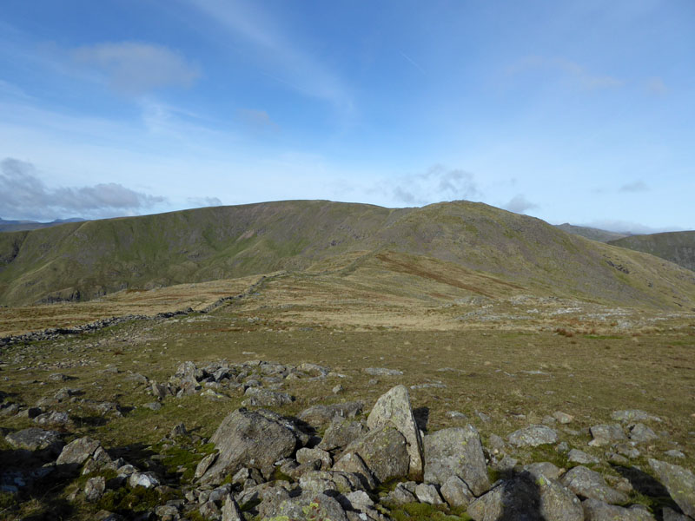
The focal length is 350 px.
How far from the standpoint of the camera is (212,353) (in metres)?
34.3

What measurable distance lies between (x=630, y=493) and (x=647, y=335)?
43065 millimetres

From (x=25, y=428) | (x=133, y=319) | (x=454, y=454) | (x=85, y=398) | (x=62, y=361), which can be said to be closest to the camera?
(x=454, y=454)

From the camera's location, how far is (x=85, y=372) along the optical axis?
2567 centimetres

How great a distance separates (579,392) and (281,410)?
1844 cm

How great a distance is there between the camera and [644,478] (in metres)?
11.2

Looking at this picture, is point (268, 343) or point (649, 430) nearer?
point (649, 430)

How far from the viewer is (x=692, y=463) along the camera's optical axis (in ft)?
40.2

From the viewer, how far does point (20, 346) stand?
36438mm

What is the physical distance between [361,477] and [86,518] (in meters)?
7.53

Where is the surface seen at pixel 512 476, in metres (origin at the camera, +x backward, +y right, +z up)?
(-11.51, 5.48, -7.19)

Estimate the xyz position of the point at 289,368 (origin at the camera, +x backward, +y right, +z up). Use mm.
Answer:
(-25812, -4317, -8082)

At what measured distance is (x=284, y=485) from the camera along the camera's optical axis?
10.6 m

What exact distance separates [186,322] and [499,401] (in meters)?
47.6

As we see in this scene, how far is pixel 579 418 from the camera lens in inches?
653

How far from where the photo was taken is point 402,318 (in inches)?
2474

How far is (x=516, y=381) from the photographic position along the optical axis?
24.3 metres

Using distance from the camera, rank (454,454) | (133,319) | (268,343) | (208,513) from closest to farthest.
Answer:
(208,513) → (454,454) → (268,343) → (133,319)

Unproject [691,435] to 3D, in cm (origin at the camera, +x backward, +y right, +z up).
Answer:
(-1481, 1477, -751)

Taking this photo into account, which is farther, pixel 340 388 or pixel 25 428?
pixel 340 388

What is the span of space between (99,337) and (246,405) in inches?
1379

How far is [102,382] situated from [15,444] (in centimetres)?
1082

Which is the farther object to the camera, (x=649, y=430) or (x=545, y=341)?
(x=545, y=341)
